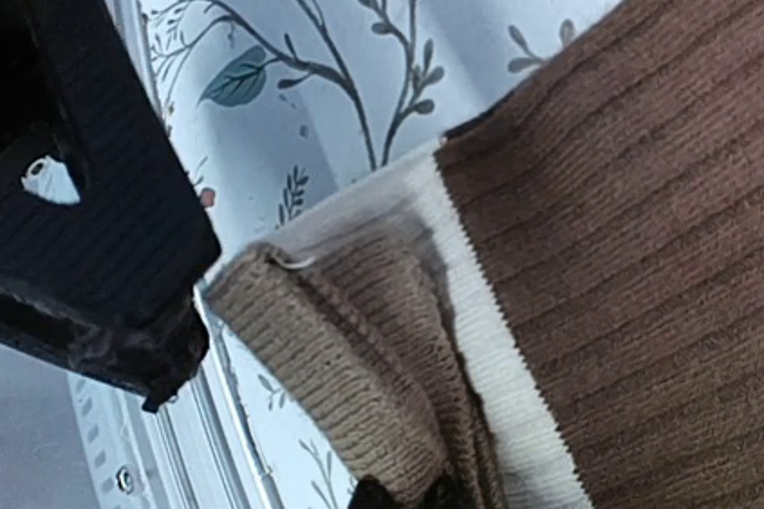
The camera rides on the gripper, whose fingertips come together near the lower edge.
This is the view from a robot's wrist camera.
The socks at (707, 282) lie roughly 6 centimeters from the fingertips.
